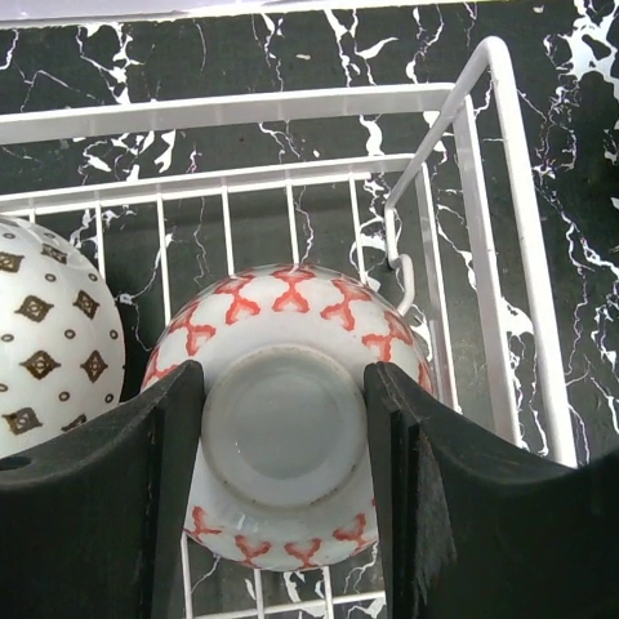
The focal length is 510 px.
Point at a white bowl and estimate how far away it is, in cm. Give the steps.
Location: (284, 338)
Edges: (223, 556), (329, 271)
Apparent span = √((329 - 223)² + (556 - 271)²) = 304 px
Physical span ≈ 9.8 cm
Depth = focal length × physical span / apparent span = 510 × 9.8 / 304 = 16.4 cm
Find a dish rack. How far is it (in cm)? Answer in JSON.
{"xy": [448, 99], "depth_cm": 15.2}
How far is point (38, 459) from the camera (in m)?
0.07
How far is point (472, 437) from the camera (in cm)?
8.8
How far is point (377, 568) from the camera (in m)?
0.24
